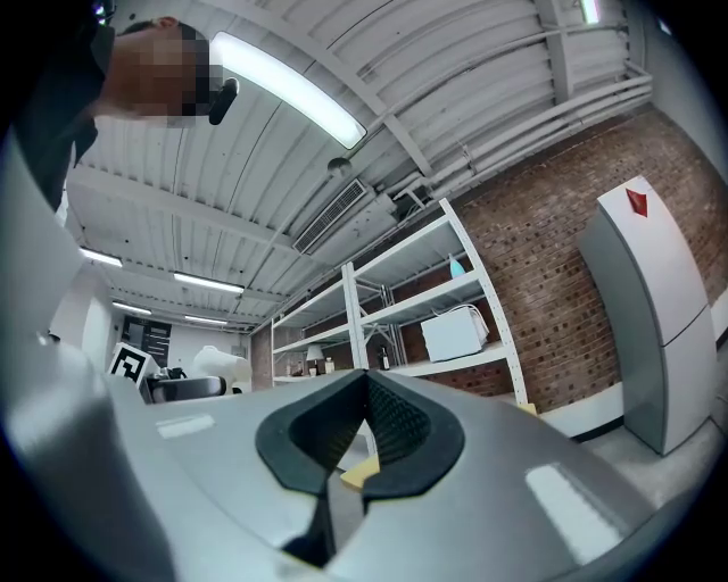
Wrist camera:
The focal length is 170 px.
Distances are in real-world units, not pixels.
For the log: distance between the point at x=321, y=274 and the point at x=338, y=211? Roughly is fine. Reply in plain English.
About 133cm apart.

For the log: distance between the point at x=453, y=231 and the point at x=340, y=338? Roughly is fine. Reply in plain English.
About 155cm apart.

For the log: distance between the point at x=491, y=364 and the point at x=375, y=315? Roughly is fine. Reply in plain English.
About 103cm apart.

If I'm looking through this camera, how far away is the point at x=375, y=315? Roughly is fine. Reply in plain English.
Looks like 121cm.

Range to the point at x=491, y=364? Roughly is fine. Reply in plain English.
Approximately 113cm.

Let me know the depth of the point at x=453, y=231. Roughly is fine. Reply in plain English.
Approximately 113cm.

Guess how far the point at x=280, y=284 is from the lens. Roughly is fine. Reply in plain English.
340cm or so.

